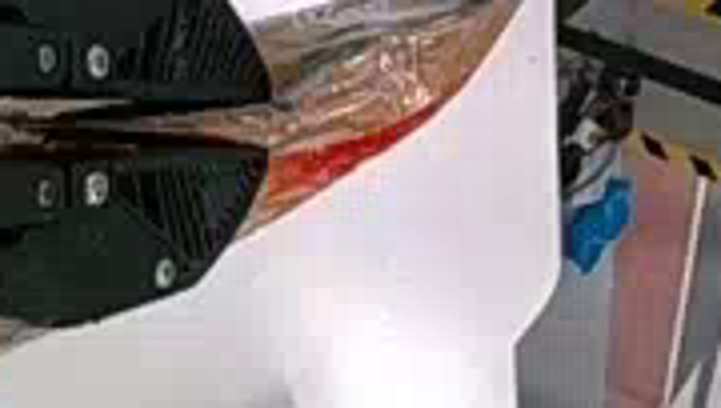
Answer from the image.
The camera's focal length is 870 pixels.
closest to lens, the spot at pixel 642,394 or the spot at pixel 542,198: The spot at pixel 542,198.
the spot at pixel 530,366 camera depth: 3.12 metres.
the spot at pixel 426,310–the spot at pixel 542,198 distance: 0.16 metres.
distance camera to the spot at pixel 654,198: 3.66 metres.
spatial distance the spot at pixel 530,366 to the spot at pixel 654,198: 1.05 metres.
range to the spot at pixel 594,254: 2.94 metres.
